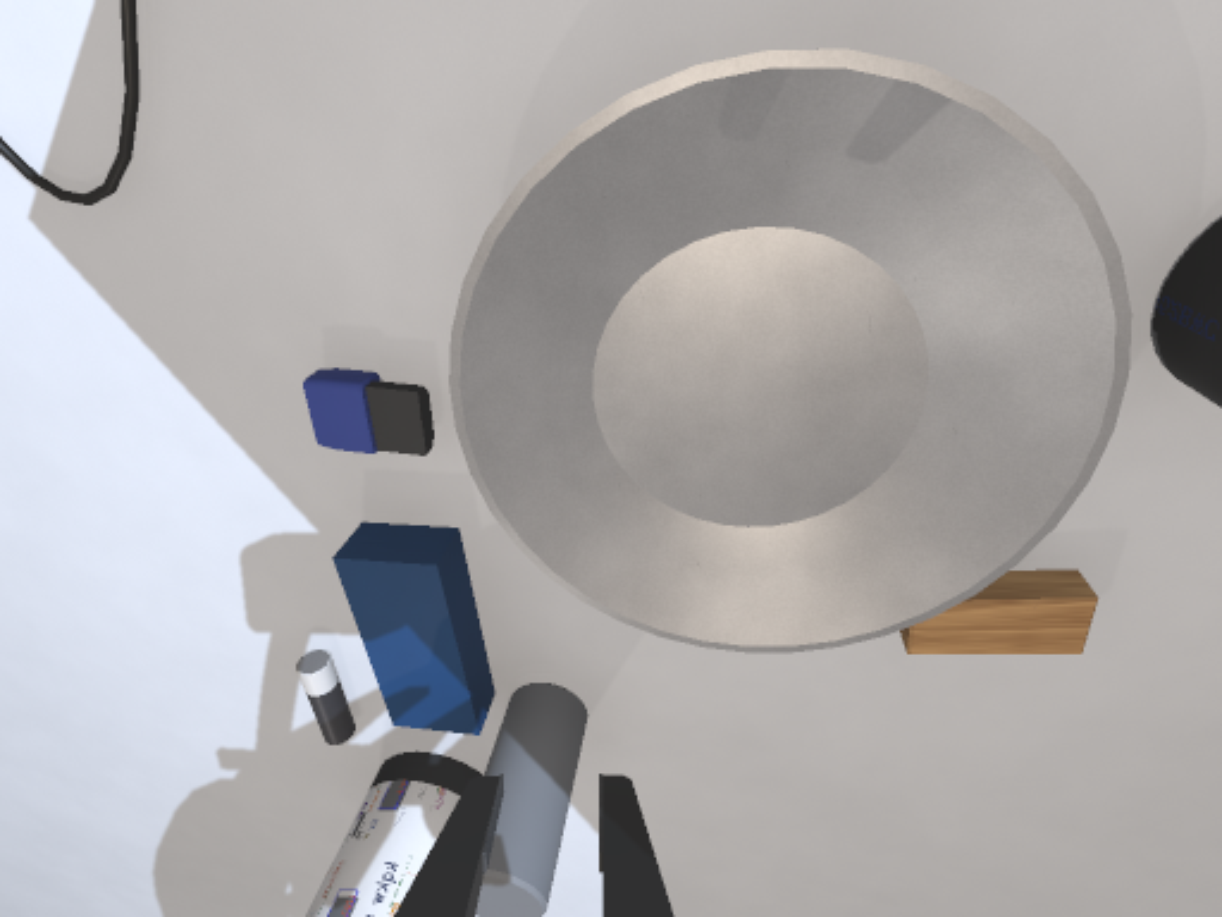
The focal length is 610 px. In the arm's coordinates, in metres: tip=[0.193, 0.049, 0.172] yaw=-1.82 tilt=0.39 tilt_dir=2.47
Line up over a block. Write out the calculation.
Block: pixel (418, 624)
Going straight down, the gripper lands at: (614, 525)
Offset right in the picture: about -0.071 m
Offset up in the picture: about -0.047 m
Picture right, in the arm's axes = (cos(yaw), sin(yaw)) = (cos(-1.82), sin(-1.82)) = (-0.247, -0.969)
Picture up, in the arm's axes = (-sin(yaw), cos(yaw)) = (0.969, -0.247)
Move = offset right * picture right + offset up * picture up = -0.071 * (-0.247, -0.969) + (-0.047) * (0.969, -0.247) = (-0.028, 0.080) m
New position = tip + move = (0.193, 0.049) + (-0.028, 0.080) = (0.165, 0.129) m
Distance to move = sqrt((-0.028)^2 + 0.080^2) = 0.085 m
Lined up to begin with (within 0.02 m)? 0.085 >= 0.02, so no
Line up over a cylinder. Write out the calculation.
Cylinder: pixel (531, 798)
Going straight down, the gripper lands at: (614, 525)
Offset right in the picture: about -0.023 m
Offset up in the picture: about -0.097 m
Picture right, in the arm's axes = (cos(yaw), sin(yaw)) = (cos(-1.82), sin(-1.82)) = (-0.247, -0.969)
Picture up, in the arm's axes = (-sin(yaw), cos(yaw)) = (0.969, -0.247)
Move = offset right * picture right + offset up * picture up = -0.023 * (-0.247, -0.969) + (-0.097) * (0.969, -0.247) = (-0.088, 0.046) m
New position = tip + move = (0.193, 0.049) + (-0.088, 0.046) = (0.105, 0.095) m
Distance to move = sqrt((-0.088)^2 + 0.046^2) = 0.099 m
Lined up to begin with (within 0.02 m)? 0.099 >= 0.02, so no
